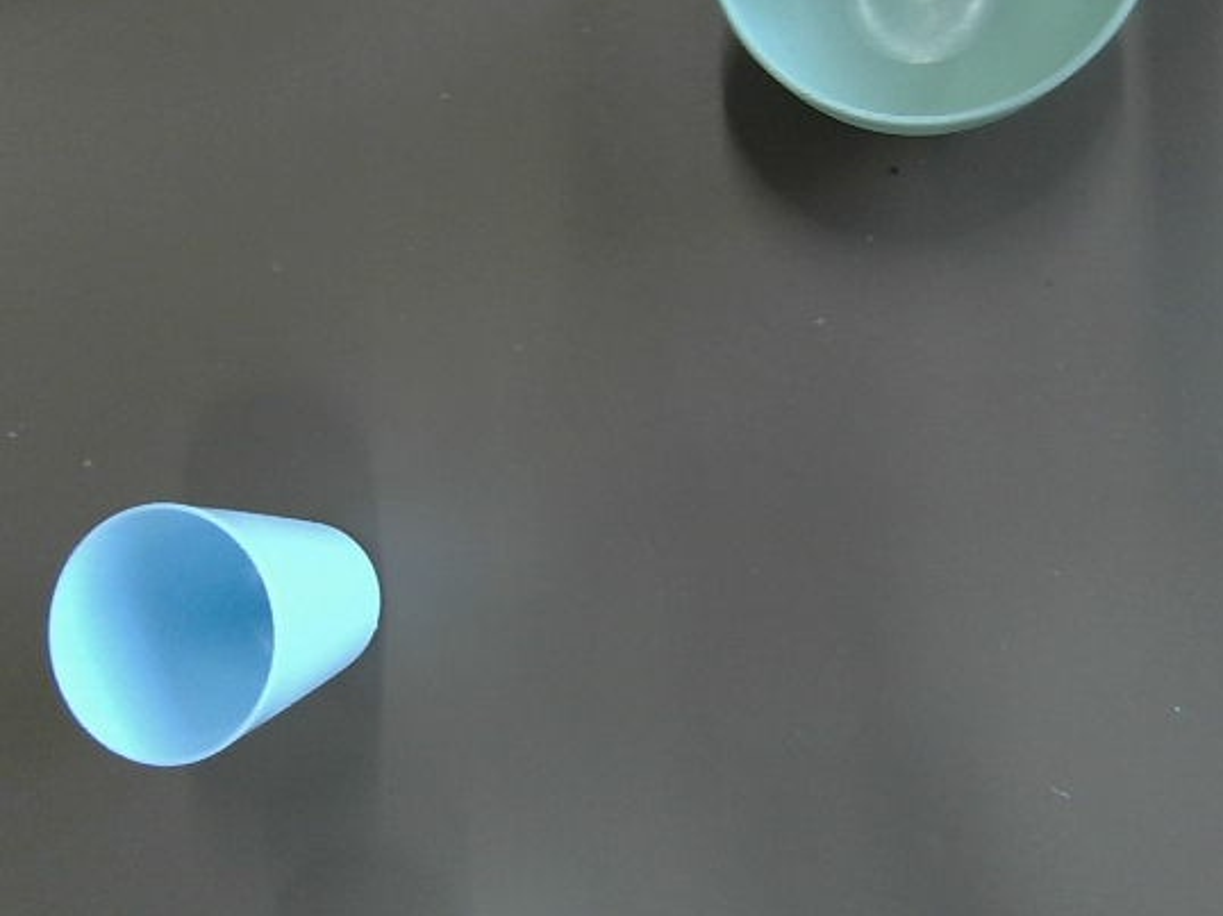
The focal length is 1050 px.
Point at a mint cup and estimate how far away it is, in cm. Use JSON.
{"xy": [198, 619], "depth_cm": 37.1}
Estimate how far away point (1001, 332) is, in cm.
35.5
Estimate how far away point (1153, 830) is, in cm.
33.9
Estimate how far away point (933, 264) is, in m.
0.360
